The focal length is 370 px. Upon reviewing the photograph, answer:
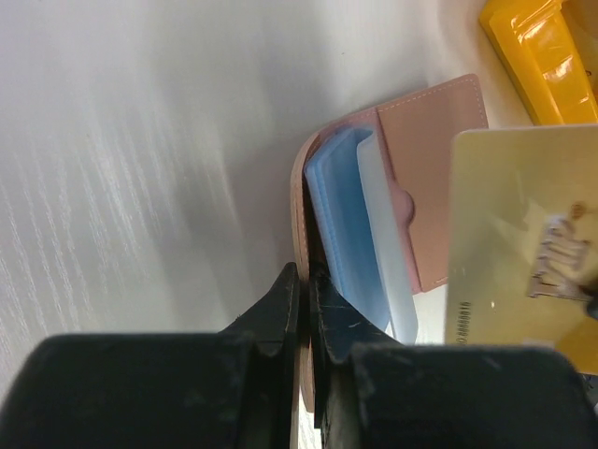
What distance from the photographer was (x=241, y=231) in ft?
0.504

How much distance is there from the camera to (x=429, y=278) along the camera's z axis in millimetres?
192

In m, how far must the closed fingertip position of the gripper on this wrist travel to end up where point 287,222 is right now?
0.027

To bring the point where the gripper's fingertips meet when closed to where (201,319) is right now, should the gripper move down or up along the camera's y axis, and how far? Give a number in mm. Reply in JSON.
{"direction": "down", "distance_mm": 20}

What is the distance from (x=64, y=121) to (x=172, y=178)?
1.48 inches

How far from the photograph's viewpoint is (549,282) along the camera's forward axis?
0.307ft

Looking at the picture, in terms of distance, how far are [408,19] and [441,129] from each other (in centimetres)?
6.0

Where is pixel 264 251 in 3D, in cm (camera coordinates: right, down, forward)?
(-1.7, 1.1, 16.0)

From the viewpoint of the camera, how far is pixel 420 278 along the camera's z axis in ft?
0.621

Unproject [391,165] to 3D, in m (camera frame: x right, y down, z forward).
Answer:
(0.043, -0.029, 0.176)

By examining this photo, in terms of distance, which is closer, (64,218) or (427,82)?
(64,218)

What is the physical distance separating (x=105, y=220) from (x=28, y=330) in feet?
0.141

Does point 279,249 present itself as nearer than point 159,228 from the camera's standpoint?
No

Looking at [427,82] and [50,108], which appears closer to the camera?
[50,108]

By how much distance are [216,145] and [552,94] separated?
0.194 meters

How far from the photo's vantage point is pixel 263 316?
89 millimetres

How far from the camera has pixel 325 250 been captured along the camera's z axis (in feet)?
0.407

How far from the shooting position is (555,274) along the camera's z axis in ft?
0.303

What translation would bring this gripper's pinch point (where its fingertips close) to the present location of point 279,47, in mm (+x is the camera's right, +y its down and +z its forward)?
(-11, -93, 2)

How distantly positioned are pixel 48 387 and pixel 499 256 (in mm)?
98

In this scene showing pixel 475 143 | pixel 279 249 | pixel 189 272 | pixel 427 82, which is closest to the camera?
pixel 475 143

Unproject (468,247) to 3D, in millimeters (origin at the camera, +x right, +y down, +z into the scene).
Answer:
(44, 6, 97)

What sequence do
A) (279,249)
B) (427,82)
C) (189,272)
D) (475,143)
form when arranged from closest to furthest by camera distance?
(475,143), (189,272), (279,249), (427,82)

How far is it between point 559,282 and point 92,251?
0.143 metres

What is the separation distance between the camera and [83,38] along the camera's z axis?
11.6cm

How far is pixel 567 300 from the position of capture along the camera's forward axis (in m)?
0.094

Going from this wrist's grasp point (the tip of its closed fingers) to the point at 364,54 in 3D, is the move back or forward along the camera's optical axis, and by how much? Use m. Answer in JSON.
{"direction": "forward", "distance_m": 0.026}
